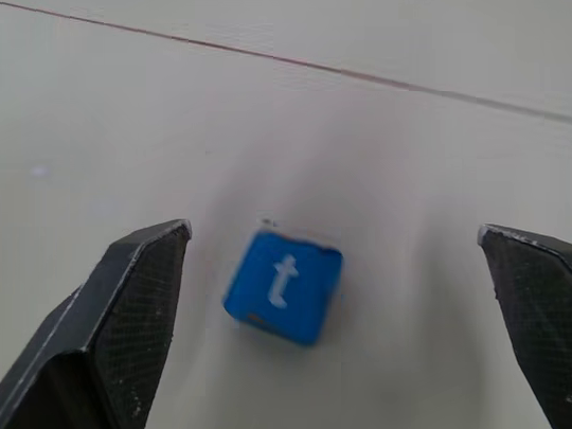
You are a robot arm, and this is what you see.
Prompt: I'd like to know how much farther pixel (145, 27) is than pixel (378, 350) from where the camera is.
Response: 0.096 meters

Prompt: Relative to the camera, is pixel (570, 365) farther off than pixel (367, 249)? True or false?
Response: False

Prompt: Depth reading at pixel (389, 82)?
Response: 0.188 meters

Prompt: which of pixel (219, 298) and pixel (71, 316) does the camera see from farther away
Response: Pixel (219, 298)

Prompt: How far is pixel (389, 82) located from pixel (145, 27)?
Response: 0.132 meters

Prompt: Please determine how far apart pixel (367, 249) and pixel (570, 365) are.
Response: 0.073 meters

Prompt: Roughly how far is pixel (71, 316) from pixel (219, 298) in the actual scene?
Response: 0.075 meters

